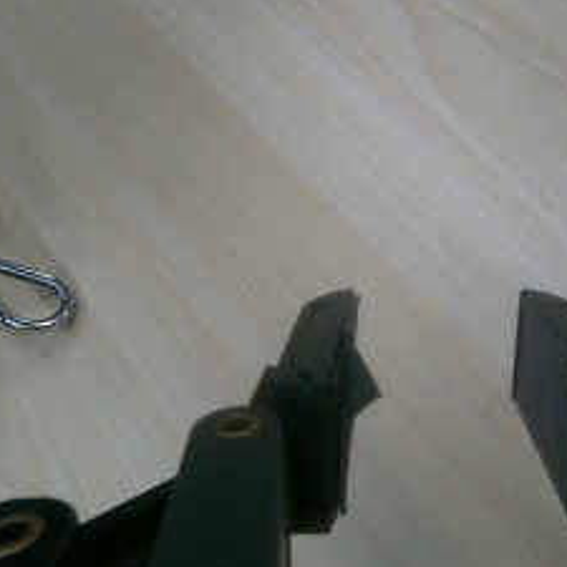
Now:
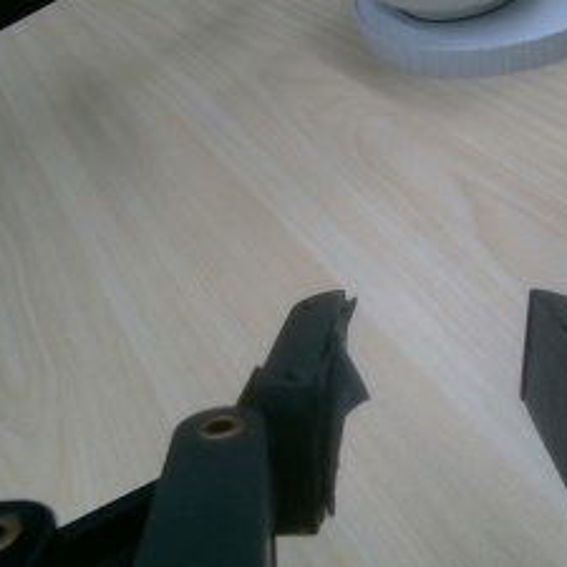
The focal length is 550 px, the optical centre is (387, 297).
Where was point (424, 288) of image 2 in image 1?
[362, 135]
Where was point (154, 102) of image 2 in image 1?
out of view
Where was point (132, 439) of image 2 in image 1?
[55, 331]
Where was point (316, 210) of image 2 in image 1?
[226, 39]
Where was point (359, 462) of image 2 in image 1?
hidden
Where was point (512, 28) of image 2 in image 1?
out of view
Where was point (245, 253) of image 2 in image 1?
[147, 101]
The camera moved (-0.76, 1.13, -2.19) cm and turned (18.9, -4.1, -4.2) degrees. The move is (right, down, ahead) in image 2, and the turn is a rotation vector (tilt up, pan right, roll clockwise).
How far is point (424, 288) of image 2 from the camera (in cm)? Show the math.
Same point in image 1: (362, 135)
Lens distortion: small
Without the rotation = (362, 135) rotated by (-18.9, 4.1, 4.2) degrees = (407, 321)
Shift in y = 321 - 288 = 33 px
Pixels from centre = 321 - 297 = 24 px
Depth = (focal length · move down - pixels from centre · move ahead) / shift = (550 · 1.13 - 24 · (-2.19)) / 33 = (621.5 - (-52.56)) / 33 = 674.06 / 33 = 20.4 cm
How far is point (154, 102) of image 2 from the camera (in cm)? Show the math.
Same point in image 1: out of view, so can't triangulate
Depth ≈ 33.3 cm
